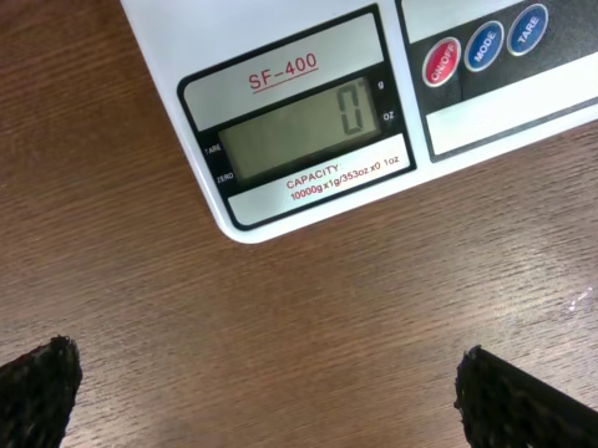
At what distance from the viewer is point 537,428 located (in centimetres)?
7.2

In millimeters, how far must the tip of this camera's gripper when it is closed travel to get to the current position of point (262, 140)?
75

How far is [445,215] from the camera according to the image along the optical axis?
0.548ft

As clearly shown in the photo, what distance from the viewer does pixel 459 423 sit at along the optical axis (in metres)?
0.191

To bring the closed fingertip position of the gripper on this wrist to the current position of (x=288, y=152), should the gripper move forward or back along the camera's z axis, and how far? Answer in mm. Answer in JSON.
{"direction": "forward", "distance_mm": 44}

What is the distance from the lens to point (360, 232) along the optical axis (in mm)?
166

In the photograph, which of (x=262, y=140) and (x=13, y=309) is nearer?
(x=262, y=140)

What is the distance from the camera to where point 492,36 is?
134 millimetres

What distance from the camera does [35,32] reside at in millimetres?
139

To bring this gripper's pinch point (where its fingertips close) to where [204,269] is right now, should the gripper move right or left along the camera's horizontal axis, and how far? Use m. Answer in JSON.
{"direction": "left", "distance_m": 0.032}

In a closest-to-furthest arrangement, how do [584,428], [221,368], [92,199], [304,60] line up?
[584,428]
[304,60]
[92,199]
[221,368]

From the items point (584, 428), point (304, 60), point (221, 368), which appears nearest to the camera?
point (584, 428)

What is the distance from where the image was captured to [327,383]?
7.14 inches

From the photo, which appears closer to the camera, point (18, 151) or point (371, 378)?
point (18, 151)

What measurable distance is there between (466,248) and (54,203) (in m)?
0.167

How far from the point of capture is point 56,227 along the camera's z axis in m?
0.156

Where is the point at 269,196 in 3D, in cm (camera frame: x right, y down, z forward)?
(-1.1, -1.0, 14.3)

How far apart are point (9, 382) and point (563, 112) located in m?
0.177

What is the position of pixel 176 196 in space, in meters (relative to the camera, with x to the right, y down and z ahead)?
(-0.048, -0.011, 0.156)

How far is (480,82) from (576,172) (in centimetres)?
6.4

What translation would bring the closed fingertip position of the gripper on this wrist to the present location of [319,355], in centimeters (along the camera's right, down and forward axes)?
(1.5, 2.4, 8.3)

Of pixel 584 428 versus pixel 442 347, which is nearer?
pixel 584 428

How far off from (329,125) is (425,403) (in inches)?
5.30

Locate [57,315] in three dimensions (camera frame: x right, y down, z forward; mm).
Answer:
(-102, 39, 164)

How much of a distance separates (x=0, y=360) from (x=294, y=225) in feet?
0.466

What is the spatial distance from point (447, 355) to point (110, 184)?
0.525ft

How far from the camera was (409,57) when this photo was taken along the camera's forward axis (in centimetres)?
13.3
